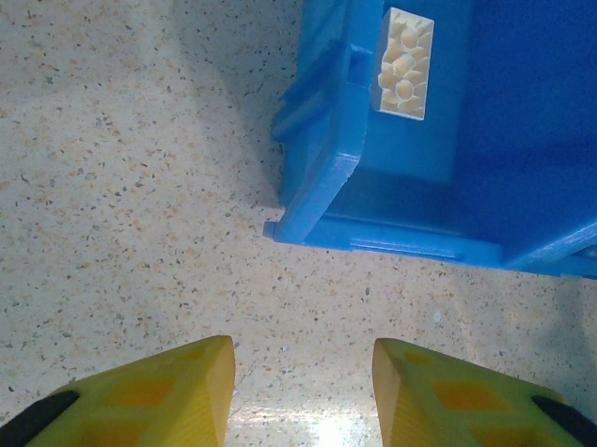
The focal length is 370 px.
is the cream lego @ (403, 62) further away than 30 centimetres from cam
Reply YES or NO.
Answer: NO
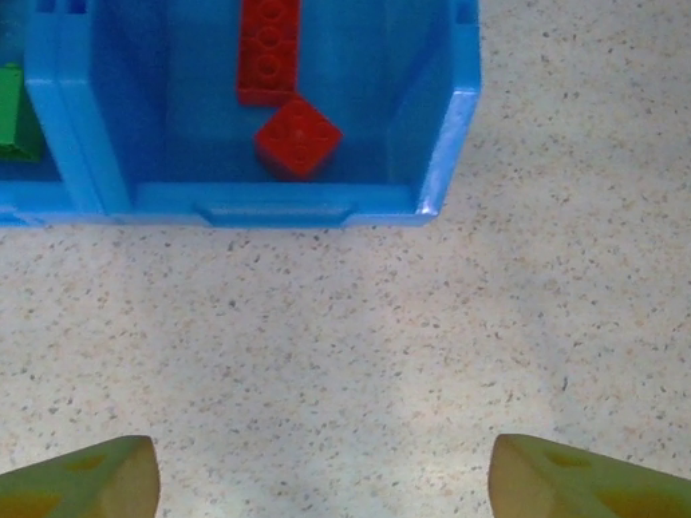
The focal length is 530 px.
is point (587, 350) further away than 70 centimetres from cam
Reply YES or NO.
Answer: NO
